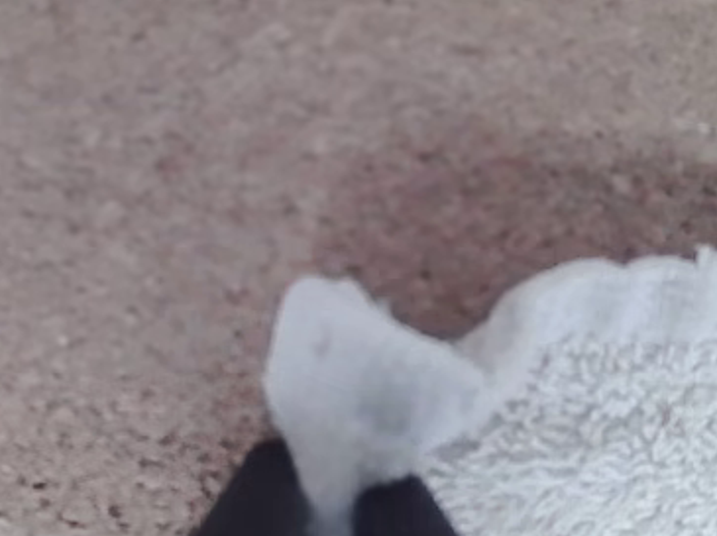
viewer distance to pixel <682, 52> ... 90 mm.
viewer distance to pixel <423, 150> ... 92 mm.
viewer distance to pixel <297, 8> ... 87 mm.
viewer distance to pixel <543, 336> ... 115 mm.
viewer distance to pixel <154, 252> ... 93 mm.
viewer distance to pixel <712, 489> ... 128 mm.
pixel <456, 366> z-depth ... 118 mm.
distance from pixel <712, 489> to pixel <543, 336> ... 35 mm.
